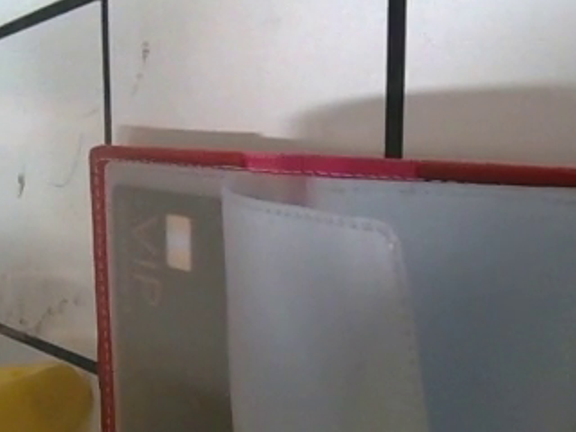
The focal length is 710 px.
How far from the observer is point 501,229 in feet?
0.30

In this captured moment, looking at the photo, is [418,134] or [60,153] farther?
[60,153]

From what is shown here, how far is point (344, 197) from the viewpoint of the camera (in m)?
0.11

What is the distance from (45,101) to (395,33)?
0.453ft

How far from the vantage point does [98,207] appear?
6.95 inches

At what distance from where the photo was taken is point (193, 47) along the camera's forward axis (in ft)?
0.53

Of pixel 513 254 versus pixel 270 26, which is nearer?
pixel 513 254

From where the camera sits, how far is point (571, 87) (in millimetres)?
91

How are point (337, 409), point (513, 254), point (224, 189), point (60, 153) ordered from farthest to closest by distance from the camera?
point (60, 153)
point (224, 189)
point (337, 409)
point (513, 254)

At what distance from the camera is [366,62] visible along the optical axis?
0.393 ft

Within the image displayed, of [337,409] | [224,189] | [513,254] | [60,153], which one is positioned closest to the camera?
[513,254]

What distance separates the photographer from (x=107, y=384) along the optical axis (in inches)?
7.10

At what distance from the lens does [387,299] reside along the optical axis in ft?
0.34

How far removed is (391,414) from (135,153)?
3.55 inches

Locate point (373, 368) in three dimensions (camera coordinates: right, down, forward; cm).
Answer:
(1.3, 2.3, 10.5)

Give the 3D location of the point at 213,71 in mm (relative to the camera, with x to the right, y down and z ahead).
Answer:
(-15, -30, 154)

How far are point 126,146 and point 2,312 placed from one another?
120 mm

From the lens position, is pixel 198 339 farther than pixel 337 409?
Yes

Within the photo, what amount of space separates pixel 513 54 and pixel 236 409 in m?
0.08

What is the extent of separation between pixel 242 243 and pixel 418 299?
36 millimetres

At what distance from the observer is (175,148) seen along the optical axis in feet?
0.55

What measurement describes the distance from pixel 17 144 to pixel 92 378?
8.3 cm

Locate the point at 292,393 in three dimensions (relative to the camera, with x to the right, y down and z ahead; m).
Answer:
(0.001, 0.029, 0.116)
